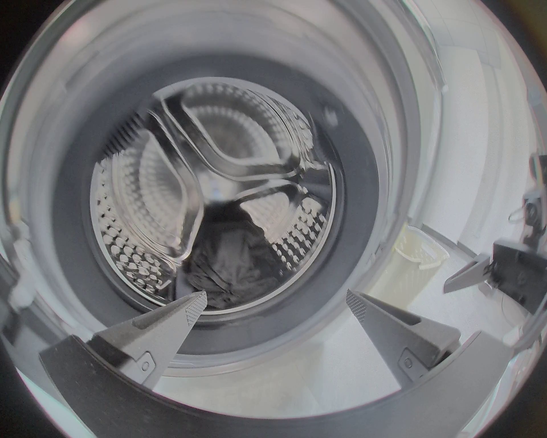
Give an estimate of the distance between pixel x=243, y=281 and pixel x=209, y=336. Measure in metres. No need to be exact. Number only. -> 0.11
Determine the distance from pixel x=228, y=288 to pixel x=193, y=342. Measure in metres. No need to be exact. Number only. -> 0.10
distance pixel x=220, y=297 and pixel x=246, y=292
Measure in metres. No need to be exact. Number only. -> 0.05
